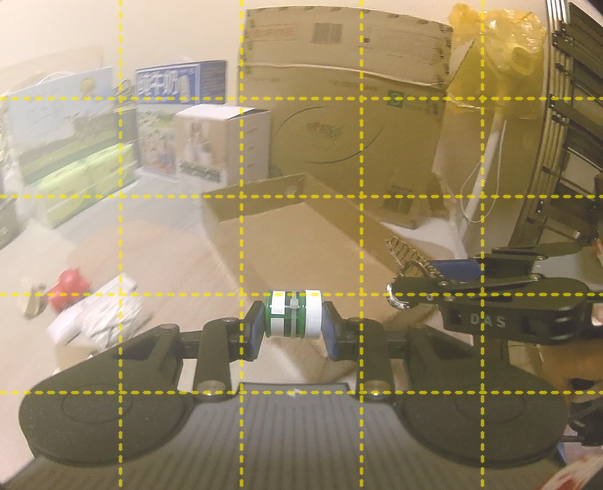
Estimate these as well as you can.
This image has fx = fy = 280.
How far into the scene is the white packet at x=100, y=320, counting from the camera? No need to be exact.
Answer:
The depth is 25 centimetres.
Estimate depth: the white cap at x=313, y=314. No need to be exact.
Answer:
13 centimetres or so.
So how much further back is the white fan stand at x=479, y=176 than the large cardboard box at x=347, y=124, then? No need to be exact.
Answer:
Just about 33 centimetres.
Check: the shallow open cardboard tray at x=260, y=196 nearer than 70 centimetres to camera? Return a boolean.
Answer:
true
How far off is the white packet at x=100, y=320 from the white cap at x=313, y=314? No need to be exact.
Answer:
~26 centimetres
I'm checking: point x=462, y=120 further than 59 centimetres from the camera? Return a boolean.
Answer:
true
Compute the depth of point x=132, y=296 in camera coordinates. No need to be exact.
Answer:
I'd estimate 29 centimetres.
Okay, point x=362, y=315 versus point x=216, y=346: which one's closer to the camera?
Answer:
Point x=216, y=346 is closer to the camera.
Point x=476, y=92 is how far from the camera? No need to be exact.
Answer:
About 62 centimetres.
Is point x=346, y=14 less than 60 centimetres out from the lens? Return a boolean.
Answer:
true
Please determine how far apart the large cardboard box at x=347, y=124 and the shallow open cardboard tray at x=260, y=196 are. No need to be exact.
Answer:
It's about 20 centimetres.
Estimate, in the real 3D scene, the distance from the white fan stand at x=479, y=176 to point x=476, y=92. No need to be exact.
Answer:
Approximately 29 centimetres.
